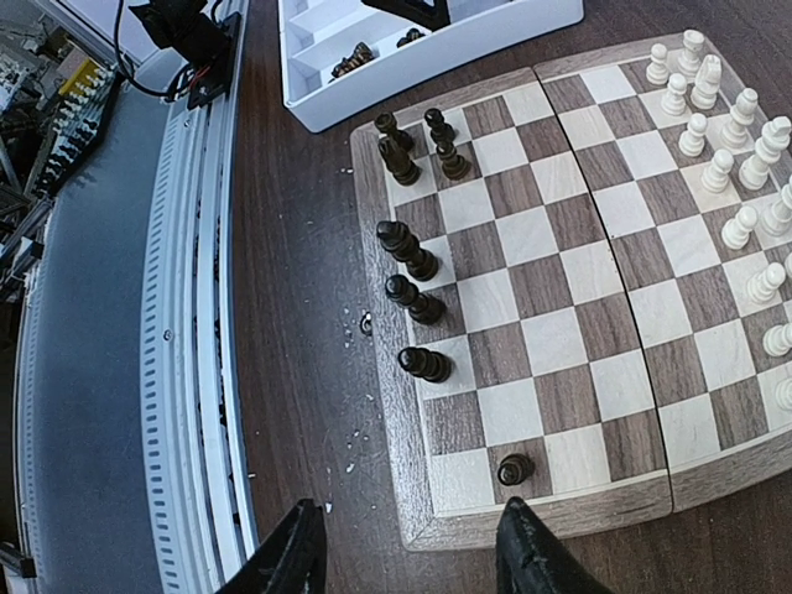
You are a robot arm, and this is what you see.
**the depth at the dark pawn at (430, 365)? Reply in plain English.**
199 mm.

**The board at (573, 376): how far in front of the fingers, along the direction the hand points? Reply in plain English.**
I'd say 100 mm.

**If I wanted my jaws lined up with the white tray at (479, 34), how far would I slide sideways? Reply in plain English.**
That's 58 mm to the right.

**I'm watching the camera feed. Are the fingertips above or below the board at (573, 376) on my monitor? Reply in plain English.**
The fingertips appear below the board at (573, 376) in the photo.

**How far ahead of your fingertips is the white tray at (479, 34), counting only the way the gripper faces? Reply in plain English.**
Close to 282 mm.

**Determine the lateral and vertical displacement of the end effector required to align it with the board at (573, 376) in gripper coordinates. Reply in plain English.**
The in-plane displacement from the gripper axis to the board at (573, 376) amounts to 83 mm to the right and 29 mm down.

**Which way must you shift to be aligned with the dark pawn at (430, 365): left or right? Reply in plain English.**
I'm going with right.

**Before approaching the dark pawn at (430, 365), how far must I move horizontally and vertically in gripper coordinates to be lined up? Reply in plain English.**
Go 11 mm to the right and 24 mm down.

